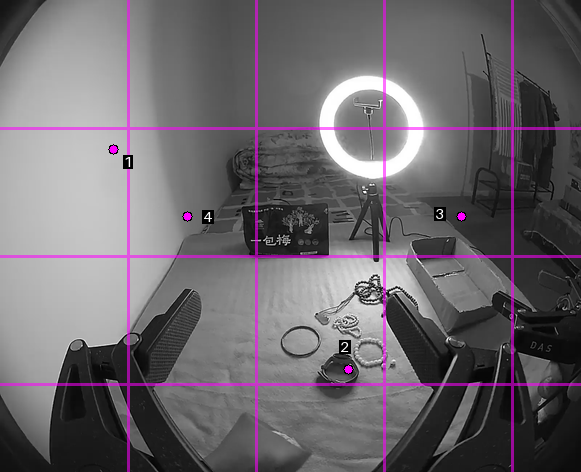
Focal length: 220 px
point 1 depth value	36.7 centimetres
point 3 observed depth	145.3 centimetres
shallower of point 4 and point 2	point 2
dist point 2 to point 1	65.0 centimetres
